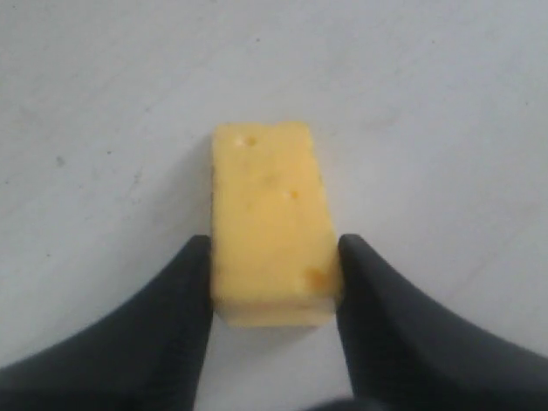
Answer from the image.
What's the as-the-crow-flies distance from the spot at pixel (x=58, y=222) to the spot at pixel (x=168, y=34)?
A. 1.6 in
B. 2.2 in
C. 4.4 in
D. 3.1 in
D.
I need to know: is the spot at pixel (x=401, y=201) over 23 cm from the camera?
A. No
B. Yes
A.
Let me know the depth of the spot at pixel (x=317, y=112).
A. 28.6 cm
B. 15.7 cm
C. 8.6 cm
B.
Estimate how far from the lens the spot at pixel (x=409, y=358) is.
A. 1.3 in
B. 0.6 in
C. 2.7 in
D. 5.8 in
C.
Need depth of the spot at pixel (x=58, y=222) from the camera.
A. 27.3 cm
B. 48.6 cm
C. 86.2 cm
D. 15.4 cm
D.
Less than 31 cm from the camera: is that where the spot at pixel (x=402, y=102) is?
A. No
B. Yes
B.
